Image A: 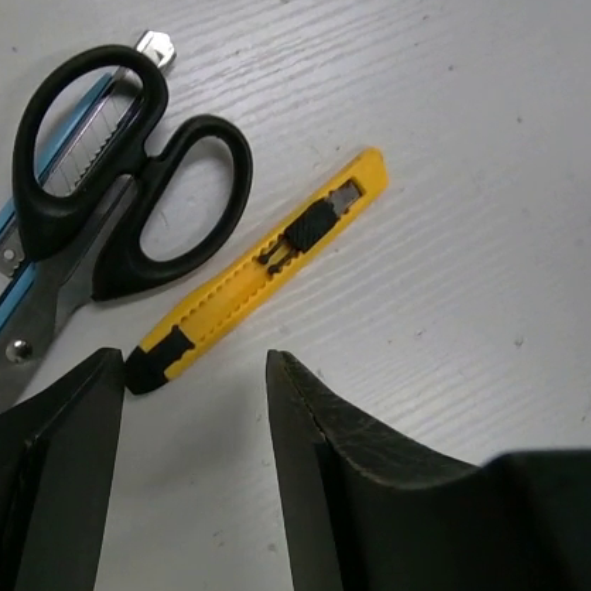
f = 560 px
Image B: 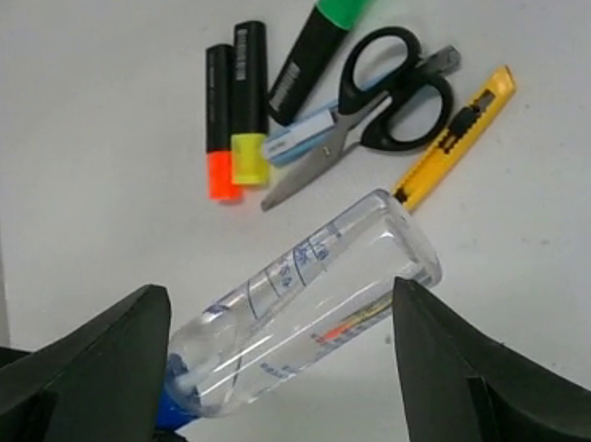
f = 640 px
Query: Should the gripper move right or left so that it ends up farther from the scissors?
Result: left
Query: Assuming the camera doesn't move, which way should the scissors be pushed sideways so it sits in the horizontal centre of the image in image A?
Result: right
